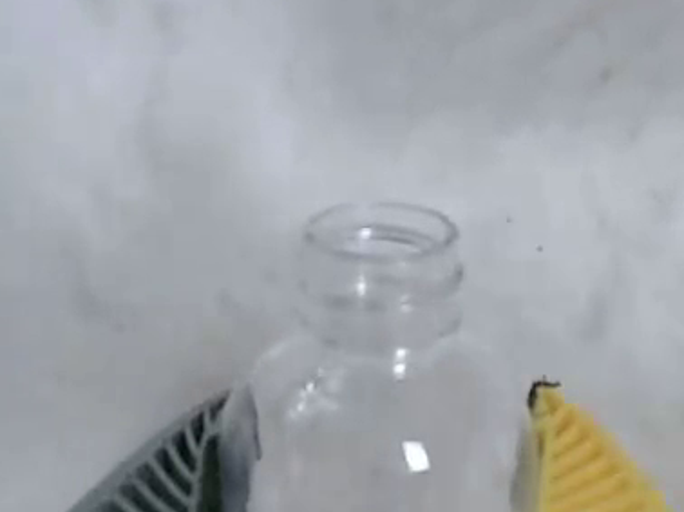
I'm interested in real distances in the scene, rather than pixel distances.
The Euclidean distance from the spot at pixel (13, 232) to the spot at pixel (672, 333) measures 5 inches.
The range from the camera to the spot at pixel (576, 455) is 4 inches.
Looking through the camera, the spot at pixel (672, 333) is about 6 inches away.
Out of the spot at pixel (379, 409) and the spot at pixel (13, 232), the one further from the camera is the spot at pixel (13, 232).
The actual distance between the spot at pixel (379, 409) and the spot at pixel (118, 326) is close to 2 inches.
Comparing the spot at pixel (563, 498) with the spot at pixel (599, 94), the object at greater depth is the spot at pixel (599, 94).
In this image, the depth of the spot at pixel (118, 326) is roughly 6 inches.
